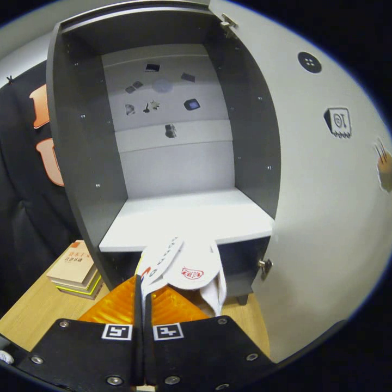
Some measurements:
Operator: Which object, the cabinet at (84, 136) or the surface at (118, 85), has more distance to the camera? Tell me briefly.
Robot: The surface at (118, 85), I'd say.
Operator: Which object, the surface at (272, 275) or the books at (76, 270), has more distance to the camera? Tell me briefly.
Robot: The books at (76, 270), I'd say.
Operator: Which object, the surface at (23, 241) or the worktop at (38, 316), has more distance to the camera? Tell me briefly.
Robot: The surface at (23, 241), I'd say.
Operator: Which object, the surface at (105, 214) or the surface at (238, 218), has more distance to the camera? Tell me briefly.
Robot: The surface at (238, 218), I'd say.
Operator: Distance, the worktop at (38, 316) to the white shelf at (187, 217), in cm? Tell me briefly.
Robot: About 61.5 cm apart.
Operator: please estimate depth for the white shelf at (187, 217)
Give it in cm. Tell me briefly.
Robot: That's 40.2 cm.
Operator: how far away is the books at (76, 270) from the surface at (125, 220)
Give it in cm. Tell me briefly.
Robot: Looks like 28.0 cm.
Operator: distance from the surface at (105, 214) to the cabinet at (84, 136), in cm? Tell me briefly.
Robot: They're about 19.3 cm apart.
